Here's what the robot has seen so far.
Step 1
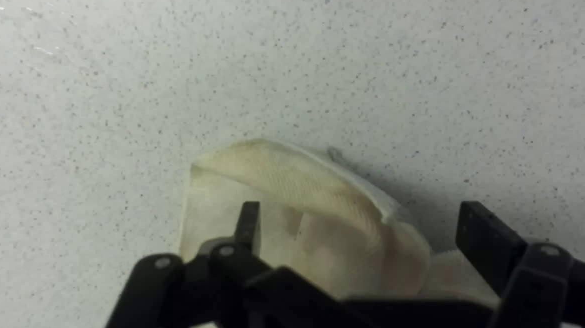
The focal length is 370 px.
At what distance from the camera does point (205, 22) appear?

Point (205, 22) is at a depth of 21 centimetres.

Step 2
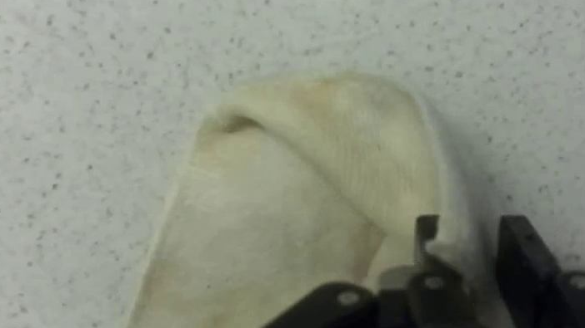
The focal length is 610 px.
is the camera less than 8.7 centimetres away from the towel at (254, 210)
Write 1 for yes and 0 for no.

0

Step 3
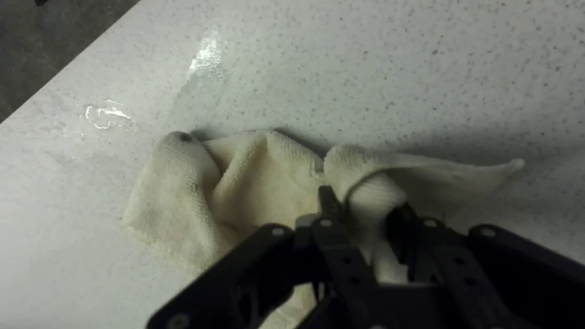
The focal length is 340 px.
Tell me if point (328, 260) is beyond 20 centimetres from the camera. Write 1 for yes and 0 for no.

0

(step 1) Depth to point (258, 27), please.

The depth of point (258, 27) is 21 centimetres.

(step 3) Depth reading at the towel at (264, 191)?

The range from the camera to the towel at (264, 191) is 22 centimetres.

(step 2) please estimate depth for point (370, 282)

Point (370, 282) is at a depth of 20 centimetres.

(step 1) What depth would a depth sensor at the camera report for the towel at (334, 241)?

By my estimate, the towel at (334, 241) is 21 centimetres from the camera.

